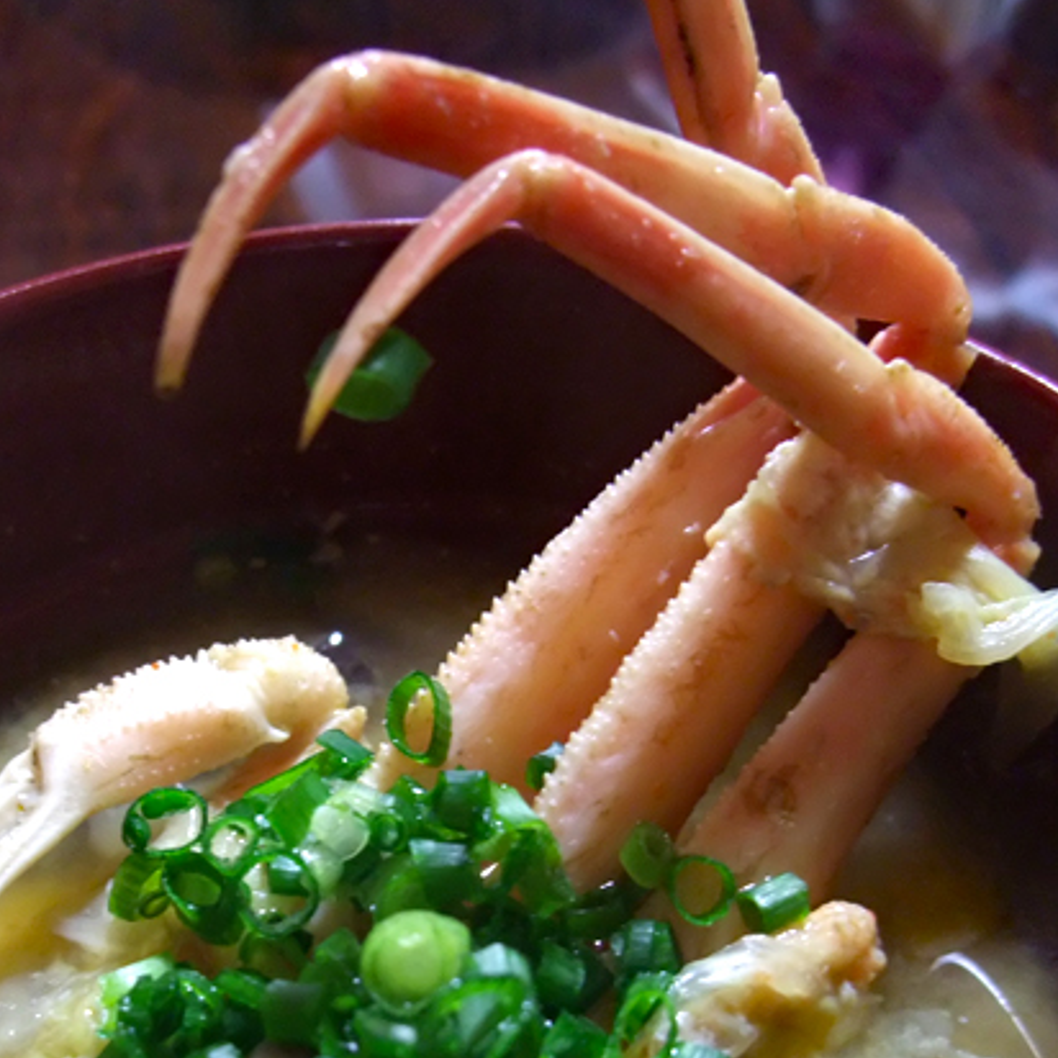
Input: I'd like the distance from the camera to the crab meat @ column 96, row 779. [mm]
Output: 130 millimeters.
Input: Depth reading at the spot at pixel column 784, row 250? [mm]
Output: 117 millimeters.
Input: The crab leg @ column 620, row 152 — depth? [mm]
Output: 110 millimeters.
Input: How far into the scene is the spot at pixel column 294, row 553, counting from the camera? [mm]
Output: 167 millimeters.
Input: distance from camera to the spot at pixel column 258, row 1054? [mm]
Output: 114 millimeters.
Input: Is the gap between the camera and the spot at pixel column 679, row 1054 smaller than 200 millimeters? Write 1 for yes and 0 for no.
Output: 1
